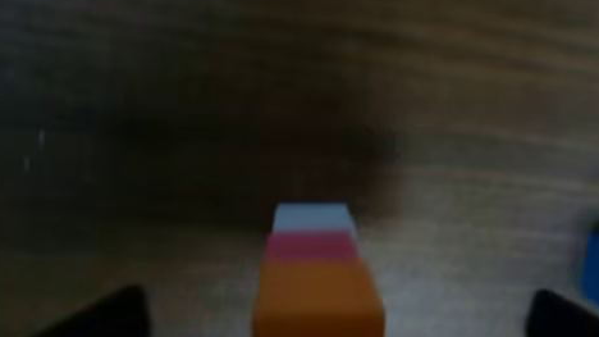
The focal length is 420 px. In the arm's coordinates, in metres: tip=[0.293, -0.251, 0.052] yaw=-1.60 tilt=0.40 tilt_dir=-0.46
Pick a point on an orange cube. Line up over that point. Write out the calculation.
Orange cube: at (318, 319)
Where the gripper would land: (333, 314)
Error right in the picture ≈ -0.005 m
Error up in the picture ≈ 0.008 m
Picture right, in the arm's axes = (cos(yaw), sin(yaw)) = (cos(-1.60), sin(-1.60)) = (-0.029, -1.000)
Picture up, in the arm's axes = (-sin(yaw), cos(yaw)) = (1.000, -0.029)
Move = error right × picture right + error up × picture up = -0.005 × (-0.029, -1.000) + 0.008 × (1.000, -0.029) = (0.008, 0.005) m
Target = tip + move = (0.293, -0.251) + (0.008, 0.005) = (0.301, -0.246) m
Distance to move = √(0.008² + 0.005²) = 0.009 m
Already lined up (within 0.02 m)? 0.009 < 0.02, so yes
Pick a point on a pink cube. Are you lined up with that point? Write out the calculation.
Pink cube: at (312, 245)
Where the gripper would land: (333, 314)
Error right in the picture ≈ -0.004 m
Error up in the picture ≈ 0.011 m
Picture right, in the arm's axes = (cos(yaw), sin(yaw)) = (cos(-1.60), sin(-1.60)) = (-0.029, -1.000)
Picture up, in the arm's axes = (-sin(yaw), cos(yaw)) = (1.000, -0.029)
Move = error right × picture right + error up × picture up = -0.004 × (-0.029, -1.000) + 0.011 × (1.000, -0.029) = (0.011, 0.004) m
Target = tip + move = (0.293, -0.251) + (0.011, 0.004) = (0.304, -0.247) m
Distance to move = √(0.011² + 0.004²) = 0.012 m
Lined up (within 0.02 m)? 0.012 < 0.02, so yes
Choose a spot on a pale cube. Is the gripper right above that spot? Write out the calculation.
Pale cube: at (312, 218)
Where the gripper would land: (333, 314)
Error right in the picture ≈ -0.002 m
Error up in the picture ≈ 0.012 m
Picture right, in the arm's axes = (cos(yaw), sin(yaw)) = (cos(-1.60), sin(-1.60)) = (-0.029, -1.000)
Picture up, in the arm's axes = (-sin(yaw), cos(yaw)) = (1.000, -0.029)
Move = error right × picture right + error up × picture up = -0.002 × (-0.029, -1.000) + 0.012 × (1.000, -0.029) = (0.012, 0.002) m
Target = tip + move = (0.293, -0.251) + (0.012, 0.002) = (0.305, -0.249) m
Distance to move = √(0.012² + 0.002²) = 0.012 m
Lined up (within 0.02 m)? 0.012 < 0.02, so yes
